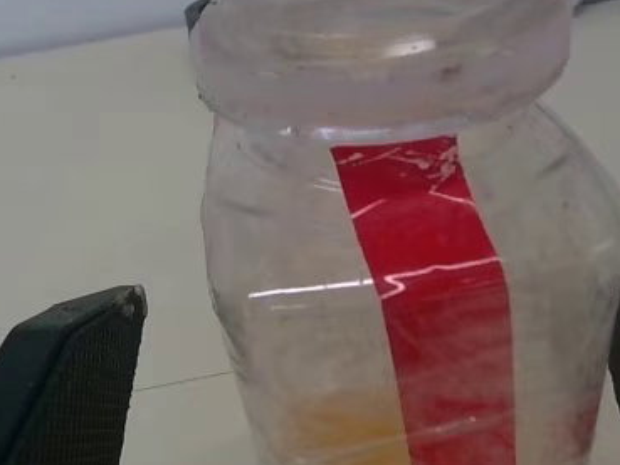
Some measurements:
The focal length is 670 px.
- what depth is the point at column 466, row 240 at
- 2.9 inches
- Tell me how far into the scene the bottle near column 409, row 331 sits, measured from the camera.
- 2.7 inches
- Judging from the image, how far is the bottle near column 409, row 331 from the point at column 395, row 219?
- 0.6 inches
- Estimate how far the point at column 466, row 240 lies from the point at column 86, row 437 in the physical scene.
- 1.9 inches
